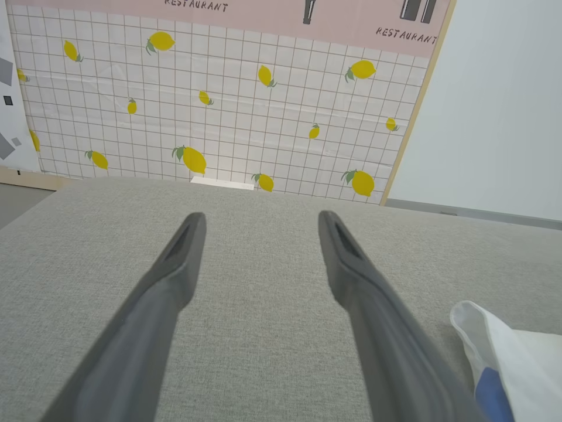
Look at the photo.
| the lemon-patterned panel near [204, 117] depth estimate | 884 mm |
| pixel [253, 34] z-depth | 777 mm |
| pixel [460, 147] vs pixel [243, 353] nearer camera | Pixel [243, 353] |
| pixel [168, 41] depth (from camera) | 768 mm |
